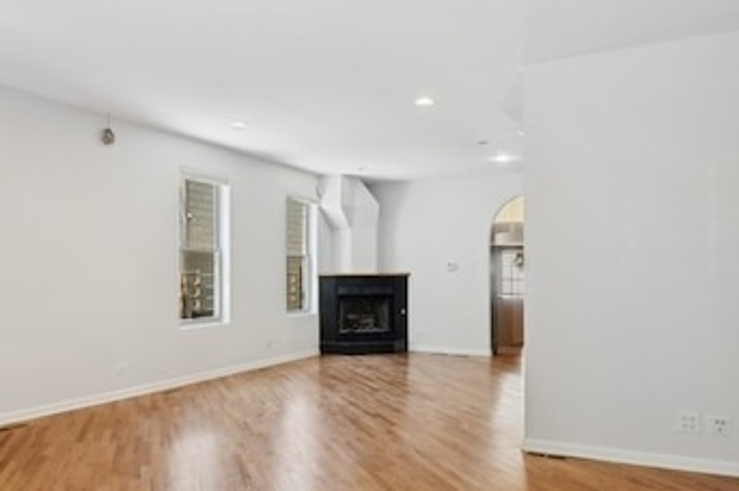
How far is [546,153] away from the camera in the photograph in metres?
4.21

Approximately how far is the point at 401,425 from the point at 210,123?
3.49m

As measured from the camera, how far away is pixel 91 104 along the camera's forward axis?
208 inches

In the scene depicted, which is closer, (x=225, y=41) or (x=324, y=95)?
(x=225, y=41)

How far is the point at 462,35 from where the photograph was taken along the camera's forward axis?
3.91 metres

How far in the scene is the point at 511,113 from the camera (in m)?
5.71

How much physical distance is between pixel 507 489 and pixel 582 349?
1.19 m

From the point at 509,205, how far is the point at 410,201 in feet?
5.75

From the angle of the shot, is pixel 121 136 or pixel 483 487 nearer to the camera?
pixel 483 487

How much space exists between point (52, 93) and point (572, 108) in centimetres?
413

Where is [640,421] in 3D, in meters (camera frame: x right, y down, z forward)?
(1.75, 1.15, 3.82)

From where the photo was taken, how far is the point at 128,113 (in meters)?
5.57

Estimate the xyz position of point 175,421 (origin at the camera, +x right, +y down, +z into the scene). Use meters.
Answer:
(-1.62, 1.47, 4.75)

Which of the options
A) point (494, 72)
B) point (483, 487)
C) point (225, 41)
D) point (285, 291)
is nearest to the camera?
point (483, 487)

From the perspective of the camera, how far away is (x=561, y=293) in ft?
13.5

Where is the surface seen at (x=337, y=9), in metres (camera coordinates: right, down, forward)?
(-0.19, -1.34, 3.50)

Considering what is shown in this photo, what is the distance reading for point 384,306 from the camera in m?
9.48

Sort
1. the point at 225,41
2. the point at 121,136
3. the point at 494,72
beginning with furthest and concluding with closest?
the point at 121,136, the point at 494,72, the point at 225,41

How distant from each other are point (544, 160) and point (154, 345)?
423 cm

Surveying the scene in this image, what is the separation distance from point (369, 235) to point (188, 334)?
385 cm

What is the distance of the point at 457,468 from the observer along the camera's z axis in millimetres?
3648

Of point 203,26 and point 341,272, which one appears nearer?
point 203,26

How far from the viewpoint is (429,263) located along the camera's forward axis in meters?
9.71
